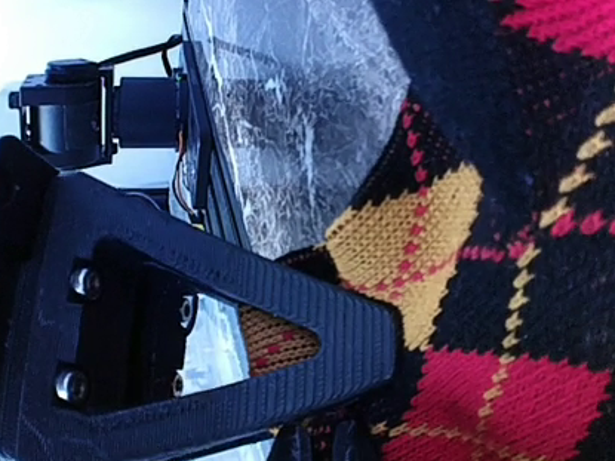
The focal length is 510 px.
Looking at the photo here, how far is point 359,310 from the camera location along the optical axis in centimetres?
9.5

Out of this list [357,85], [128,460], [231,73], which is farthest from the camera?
[231,73]

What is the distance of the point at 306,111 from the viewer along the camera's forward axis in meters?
0.16

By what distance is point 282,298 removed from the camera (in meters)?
0.10

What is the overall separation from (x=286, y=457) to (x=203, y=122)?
11.90 inches

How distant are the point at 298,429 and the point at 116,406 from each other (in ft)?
0.13

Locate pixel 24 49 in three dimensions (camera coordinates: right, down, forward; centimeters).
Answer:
(-37.1, -22.7, 56.1)

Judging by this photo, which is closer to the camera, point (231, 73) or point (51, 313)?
point (51, 313)

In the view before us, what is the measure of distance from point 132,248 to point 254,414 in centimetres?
4.1

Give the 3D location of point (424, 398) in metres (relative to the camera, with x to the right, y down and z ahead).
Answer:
(0.020, 0.029, 0.083)

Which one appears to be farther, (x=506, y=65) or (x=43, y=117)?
(x=43, y=117)

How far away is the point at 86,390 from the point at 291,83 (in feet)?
0.41

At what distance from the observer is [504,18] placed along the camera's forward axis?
0.199 feet

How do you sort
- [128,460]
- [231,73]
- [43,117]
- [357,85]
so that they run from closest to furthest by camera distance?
[128,460], [357,85], [231,73], [43,117]

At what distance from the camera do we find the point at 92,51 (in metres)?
0.59

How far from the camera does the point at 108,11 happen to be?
1.829 ft

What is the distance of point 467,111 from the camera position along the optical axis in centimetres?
6.6

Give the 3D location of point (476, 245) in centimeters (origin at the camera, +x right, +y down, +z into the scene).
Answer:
(2.5, 0.2, 7.4)

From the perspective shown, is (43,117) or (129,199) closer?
(129,199)

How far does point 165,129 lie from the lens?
40.8 cm

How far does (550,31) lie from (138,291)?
100 mm

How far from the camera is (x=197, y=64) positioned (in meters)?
0.42
